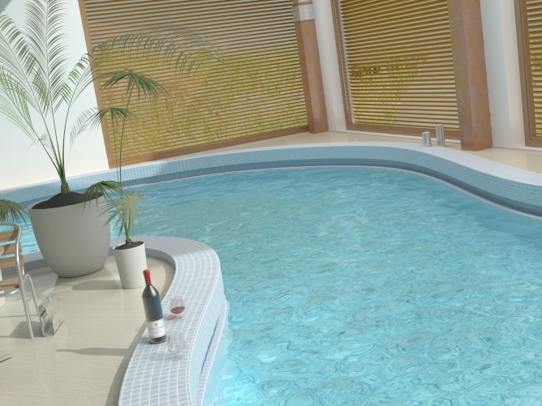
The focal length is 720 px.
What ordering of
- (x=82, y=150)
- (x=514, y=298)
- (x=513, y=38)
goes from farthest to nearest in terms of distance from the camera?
(x=82, y=150), (x=513, y=38), (x=514, y=298)

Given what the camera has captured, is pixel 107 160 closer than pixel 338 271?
No

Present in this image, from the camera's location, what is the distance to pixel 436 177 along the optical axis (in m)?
9.48

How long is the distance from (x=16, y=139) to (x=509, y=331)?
394 inches

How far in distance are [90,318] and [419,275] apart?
2.56 metres

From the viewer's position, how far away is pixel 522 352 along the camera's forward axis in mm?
4162

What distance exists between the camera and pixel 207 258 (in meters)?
5.89

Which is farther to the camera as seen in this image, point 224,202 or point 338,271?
point 224,202

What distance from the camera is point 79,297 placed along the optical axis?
5.63 metres

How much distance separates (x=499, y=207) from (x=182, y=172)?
6486mm

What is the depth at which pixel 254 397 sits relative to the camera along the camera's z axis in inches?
162

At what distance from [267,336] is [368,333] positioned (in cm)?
70

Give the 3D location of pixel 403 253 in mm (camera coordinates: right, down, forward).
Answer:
(1185, 448, 6407)

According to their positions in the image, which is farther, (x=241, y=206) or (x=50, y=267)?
(x=241, y=206)

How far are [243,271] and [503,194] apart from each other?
2843 mm

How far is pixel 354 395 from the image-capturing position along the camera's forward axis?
13.0 ft

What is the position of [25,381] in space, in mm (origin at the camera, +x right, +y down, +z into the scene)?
(-1405, 1021, 4181)

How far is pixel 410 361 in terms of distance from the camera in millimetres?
4282

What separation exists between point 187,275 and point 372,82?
853 centimetres

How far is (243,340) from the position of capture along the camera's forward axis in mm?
4969

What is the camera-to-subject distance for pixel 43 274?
6492 millimetres

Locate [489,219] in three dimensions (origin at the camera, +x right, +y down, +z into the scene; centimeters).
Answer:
(217, 16, 710)

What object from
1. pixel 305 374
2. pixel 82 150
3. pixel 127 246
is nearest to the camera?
pixel 305 374
